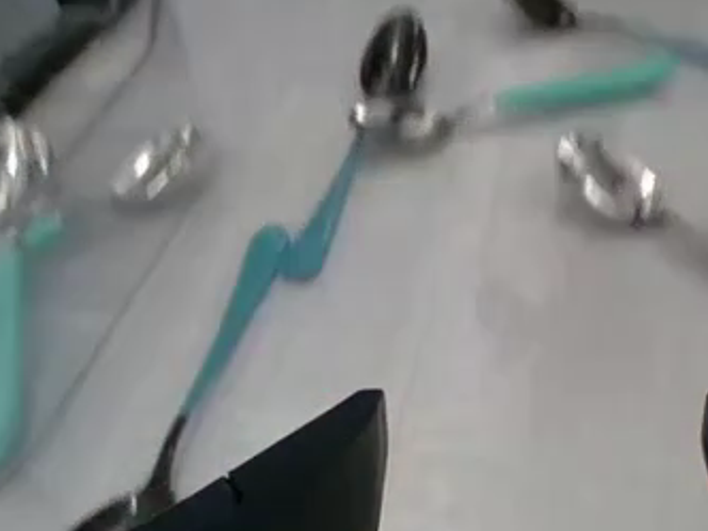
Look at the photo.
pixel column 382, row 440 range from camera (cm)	10.0
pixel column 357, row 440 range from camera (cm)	8.8
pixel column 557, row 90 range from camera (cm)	39.4
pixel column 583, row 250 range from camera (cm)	32.2
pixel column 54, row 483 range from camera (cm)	29.2
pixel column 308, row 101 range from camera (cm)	44.4
